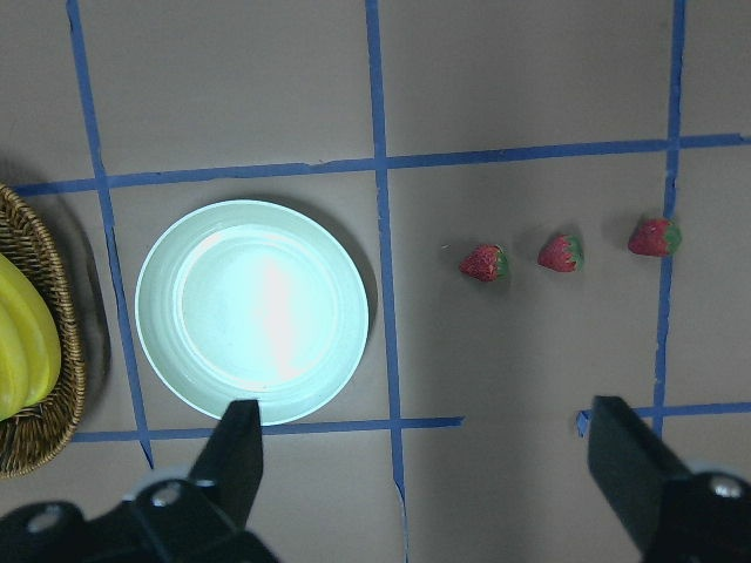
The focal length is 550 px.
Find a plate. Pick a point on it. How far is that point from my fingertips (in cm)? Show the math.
Where the fingertips would meet: at (424, 412), depth ≈ 15.9 cm
Plate: at (251, 304), depth ≈ 47.6 cm
Forward = object depth − fingertip depth = 47.6 − 15.9 = 31.7 cm
Right of the fingertips ≈ -12.7 cm
Down from the fingertips ≈ -1.7 cm
Distance = √(forward² + right² + down²) = √(31.7² + (-12.7)² + (-1.7)²) = 34.2 cm
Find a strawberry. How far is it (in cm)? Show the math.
Position in the image: (486, 264)
Edges: (461, 262), (507, 262)
Span in pixels = 507 − 461 = 46 px
True span ≈ 3.7 cm
Depth = focal length × true span ÷ span in pixels = 550 × 3.7 ÷ 46 = 44.2 cm
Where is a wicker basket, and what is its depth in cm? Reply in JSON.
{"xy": [32, 436], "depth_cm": 49.7}
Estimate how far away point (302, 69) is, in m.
0.44
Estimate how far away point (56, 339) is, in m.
0.47
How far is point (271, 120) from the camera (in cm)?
44.6
